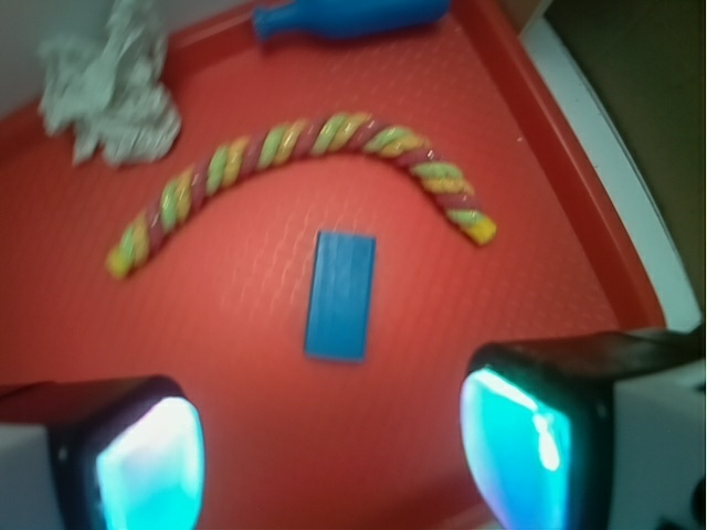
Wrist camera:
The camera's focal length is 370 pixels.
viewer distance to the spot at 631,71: 183 mm
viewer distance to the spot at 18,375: 183 mm
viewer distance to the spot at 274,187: 197 mm
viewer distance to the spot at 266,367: 186 mm
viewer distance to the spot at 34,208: 193 mm
